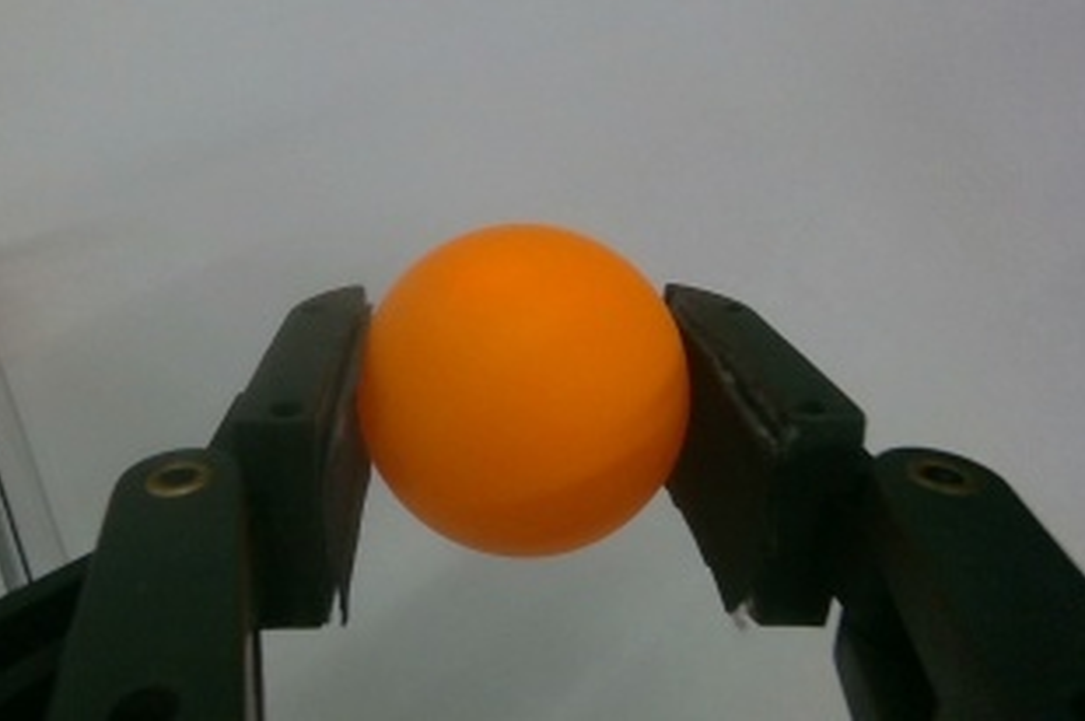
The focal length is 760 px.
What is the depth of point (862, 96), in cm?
33.1
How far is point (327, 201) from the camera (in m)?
0.24
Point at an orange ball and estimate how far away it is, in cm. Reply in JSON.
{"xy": [526, 365], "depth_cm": 7.2}
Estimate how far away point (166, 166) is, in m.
0.23
